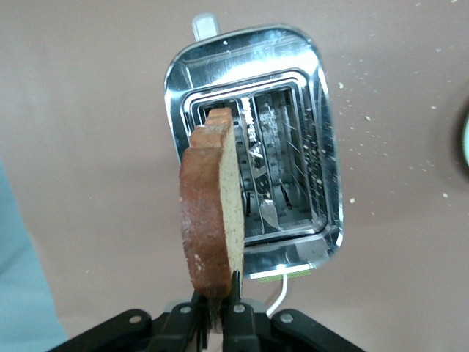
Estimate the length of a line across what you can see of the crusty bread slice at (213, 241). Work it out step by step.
Physical span ≈ 8.7 cm
Edge pixels: (204, 125), (219, 309)
Span in the image = √((219 - 204)² + (309 - 125)²) = 185 px
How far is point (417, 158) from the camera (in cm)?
44.7
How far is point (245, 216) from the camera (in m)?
0.289
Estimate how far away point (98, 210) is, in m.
0.488
